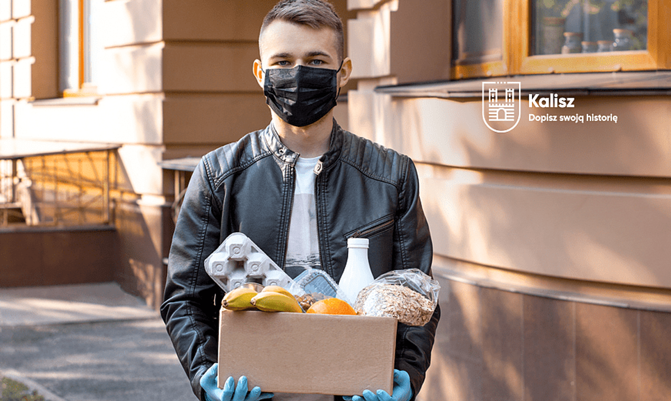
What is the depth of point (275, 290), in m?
2.567
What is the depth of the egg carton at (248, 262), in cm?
266.5
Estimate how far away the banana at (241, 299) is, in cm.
253.9
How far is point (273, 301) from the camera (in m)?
2.524
